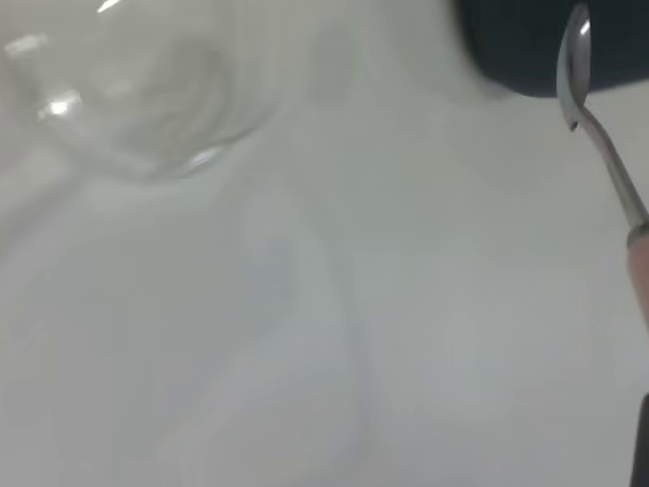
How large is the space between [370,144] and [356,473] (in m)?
0.116

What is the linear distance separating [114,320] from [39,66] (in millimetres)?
65

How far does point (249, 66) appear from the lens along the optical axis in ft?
0.965

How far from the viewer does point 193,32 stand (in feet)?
0.901

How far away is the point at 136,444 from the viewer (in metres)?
0.258

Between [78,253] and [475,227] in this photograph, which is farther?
[475,227]

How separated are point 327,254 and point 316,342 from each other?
3.0 cm

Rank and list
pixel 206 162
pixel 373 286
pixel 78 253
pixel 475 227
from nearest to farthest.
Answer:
pixel 78 253, pixel 206 162, pixel 373 286, pixel 475 227

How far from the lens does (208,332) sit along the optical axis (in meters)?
0.280

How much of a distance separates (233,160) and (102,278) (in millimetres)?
60

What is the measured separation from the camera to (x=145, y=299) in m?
0.261

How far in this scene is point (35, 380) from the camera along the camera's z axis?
23.3 cm

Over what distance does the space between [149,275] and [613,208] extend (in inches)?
14.31

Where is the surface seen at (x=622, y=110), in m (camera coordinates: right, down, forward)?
(0.177, -0.079, 0.575)

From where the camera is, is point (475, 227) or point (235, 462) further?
point (475, 227)

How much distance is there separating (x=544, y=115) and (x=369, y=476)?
0.211 meters

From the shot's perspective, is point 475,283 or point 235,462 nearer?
point 235,462

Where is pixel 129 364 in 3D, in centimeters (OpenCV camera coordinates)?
(-5.0, 3.1, 25.6)

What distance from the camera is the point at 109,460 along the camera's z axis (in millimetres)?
250

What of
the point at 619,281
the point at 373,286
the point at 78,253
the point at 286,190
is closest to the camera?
the point at 78,253

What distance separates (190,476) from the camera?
0.899 feet

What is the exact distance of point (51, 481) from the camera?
23.6 centimetres

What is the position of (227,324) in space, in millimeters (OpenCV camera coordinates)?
(-28, 24, 286)
